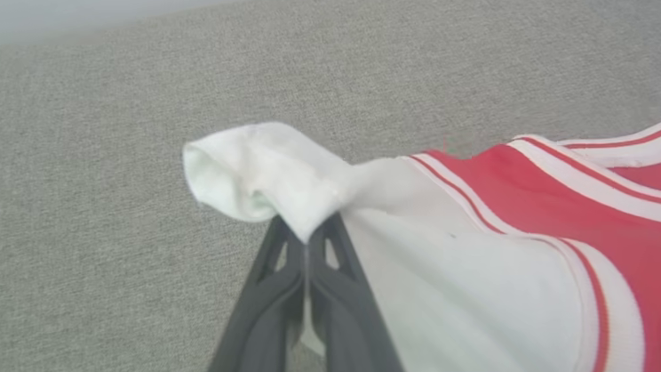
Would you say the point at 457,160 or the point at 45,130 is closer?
the point at 457,160

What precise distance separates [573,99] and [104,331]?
29.6cm

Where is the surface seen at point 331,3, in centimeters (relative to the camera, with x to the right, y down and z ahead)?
(0.0, -14.6, 34.3)

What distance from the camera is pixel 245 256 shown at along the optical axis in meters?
0.22

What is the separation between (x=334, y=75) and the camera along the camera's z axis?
0.29m

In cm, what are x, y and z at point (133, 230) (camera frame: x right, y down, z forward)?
(-10.3, 2.3, 22.6)

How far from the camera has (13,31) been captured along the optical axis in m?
0.49

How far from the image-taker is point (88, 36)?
0.33 meters

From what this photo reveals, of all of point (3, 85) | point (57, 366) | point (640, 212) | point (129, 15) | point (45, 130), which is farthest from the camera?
point (129, 15)

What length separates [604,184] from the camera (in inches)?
8.98

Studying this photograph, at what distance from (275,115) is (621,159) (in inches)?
7.99

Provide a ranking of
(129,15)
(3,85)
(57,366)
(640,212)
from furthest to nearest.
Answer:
(129,15) → (3,85) → (640,212) → (57,366)

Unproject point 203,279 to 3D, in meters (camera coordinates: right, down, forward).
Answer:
(-0.062, 0.046, 0.211)

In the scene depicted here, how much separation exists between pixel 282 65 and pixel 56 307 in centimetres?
19.5

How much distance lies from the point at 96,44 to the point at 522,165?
31.1cm

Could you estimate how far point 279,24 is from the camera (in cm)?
32.8

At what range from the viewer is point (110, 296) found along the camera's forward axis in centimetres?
20.7

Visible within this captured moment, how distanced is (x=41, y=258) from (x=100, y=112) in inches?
4.01

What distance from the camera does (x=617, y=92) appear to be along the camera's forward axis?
0.908 feet

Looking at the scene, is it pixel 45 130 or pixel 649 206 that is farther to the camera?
pixel 45 130

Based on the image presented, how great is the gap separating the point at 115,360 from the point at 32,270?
69 millimetres

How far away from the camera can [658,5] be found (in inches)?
13.22

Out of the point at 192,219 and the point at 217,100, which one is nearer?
the point at 192,219
